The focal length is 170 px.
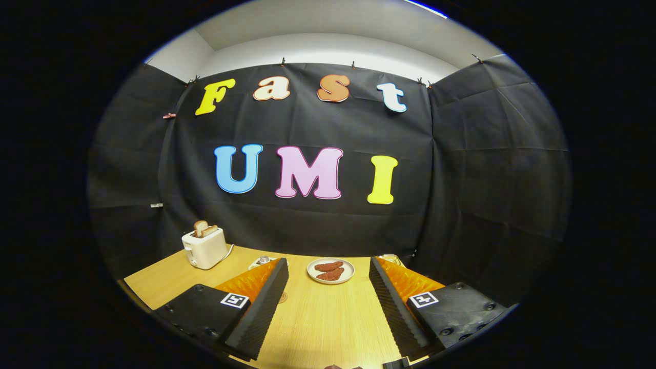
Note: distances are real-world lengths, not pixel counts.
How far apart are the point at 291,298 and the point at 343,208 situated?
1.839 ft

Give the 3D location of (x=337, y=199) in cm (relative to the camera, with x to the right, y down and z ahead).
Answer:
(2.6, 4.9, 86.3)

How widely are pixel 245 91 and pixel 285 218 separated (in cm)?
94.5

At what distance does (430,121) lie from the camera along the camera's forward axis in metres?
0.91

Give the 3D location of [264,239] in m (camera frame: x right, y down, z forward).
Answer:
(-0.375, 0.307, 0.843)

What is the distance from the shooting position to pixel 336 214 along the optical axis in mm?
866

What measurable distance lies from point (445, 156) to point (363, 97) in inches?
25.29

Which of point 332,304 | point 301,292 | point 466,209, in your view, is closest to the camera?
point 332,304

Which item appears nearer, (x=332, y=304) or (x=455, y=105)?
(x=332, y=304)

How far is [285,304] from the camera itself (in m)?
0.39

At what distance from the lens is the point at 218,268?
0.53m

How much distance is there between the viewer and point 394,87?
0.87 meters

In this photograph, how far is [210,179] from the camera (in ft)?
2.60

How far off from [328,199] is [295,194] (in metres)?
0.17

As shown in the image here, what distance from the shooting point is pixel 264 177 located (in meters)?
0.82

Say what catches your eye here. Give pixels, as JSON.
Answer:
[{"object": "bench", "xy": [328, 323]}]

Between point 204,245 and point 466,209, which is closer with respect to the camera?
point 204,245

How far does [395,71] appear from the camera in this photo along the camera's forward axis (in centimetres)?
89.5
